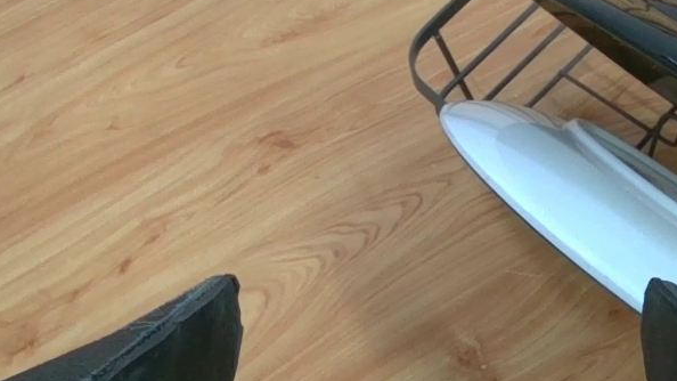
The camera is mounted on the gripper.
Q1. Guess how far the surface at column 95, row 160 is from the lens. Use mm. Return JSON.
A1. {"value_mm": 489}

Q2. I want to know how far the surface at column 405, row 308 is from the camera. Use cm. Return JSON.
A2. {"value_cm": 39}

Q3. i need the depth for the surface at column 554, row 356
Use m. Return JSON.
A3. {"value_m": 0.36}

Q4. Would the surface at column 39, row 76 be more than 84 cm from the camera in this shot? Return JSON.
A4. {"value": false}

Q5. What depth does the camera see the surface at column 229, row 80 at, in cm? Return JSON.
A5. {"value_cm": 49}

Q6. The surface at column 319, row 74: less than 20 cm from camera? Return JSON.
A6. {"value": false}

